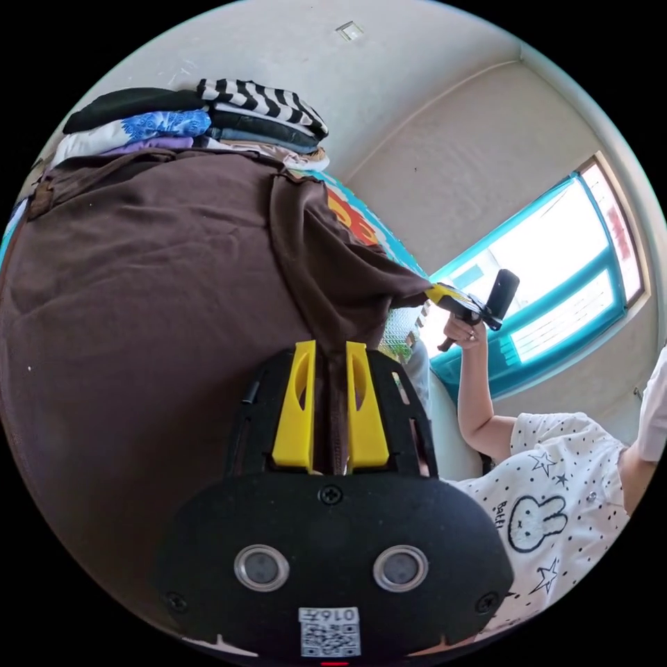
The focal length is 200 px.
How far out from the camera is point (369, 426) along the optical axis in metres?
0.072

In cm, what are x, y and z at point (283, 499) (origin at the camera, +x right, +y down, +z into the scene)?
(-1.5, 4.5, 4.3)

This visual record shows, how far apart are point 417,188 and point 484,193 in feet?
1.782

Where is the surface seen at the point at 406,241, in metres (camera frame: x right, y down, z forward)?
(0.587, -0.824, 1.460)

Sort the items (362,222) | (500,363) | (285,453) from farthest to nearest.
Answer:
(500,363) → (362,222) → (285,453)

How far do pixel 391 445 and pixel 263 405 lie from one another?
54mm

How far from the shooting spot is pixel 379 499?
43 mm

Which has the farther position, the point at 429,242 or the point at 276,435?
the point at 429,242

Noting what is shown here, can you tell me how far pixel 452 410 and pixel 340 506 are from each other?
2.489 meters

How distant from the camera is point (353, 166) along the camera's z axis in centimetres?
119.4

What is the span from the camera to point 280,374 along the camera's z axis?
9.4 cm

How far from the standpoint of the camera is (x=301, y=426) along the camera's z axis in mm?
72

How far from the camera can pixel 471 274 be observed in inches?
58.40

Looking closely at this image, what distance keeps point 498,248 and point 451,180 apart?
69.6cm

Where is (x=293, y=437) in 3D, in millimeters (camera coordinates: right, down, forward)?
(-16, 37, 67)

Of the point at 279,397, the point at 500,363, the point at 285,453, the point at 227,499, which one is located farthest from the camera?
the point at 500,363

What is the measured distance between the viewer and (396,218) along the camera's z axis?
4.556ft

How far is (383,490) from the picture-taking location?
4.5 centimetres

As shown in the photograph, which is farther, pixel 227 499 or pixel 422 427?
pixel 422 427

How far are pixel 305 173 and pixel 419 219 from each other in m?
1.131

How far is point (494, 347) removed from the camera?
1.536 metres

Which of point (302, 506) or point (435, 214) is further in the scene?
point (435, 214)

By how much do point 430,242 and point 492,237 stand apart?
1.706 feet
